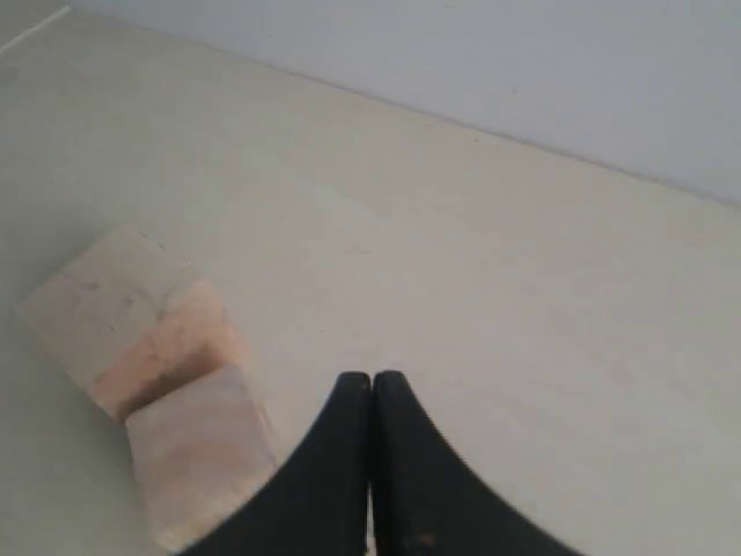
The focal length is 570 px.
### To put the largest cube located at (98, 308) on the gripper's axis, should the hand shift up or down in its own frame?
down

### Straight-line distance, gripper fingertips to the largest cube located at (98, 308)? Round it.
0.23m

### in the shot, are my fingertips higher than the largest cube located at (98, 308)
no

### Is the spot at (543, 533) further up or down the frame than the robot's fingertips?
down

